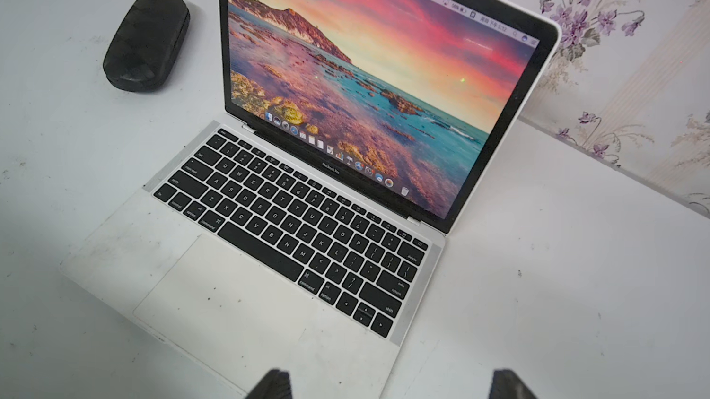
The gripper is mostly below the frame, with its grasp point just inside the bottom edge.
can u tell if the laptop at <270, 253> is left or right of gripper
left
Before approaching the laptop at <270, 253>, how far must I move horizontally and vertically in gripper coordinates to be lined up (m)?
left by 0.117 m; down by 0.095 m
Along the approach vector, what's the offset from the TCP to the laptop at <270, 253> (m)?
0.202 m
